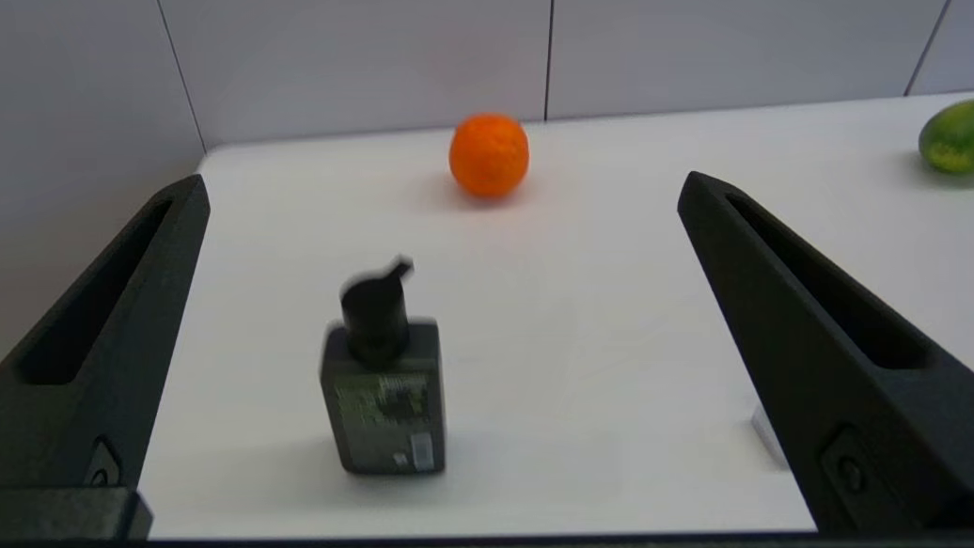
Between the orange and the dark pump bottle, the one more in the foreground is the dark pump bottle.
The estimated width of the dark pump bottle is 6.1 centimetres.
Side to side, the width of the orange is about 7.2 centimetres.
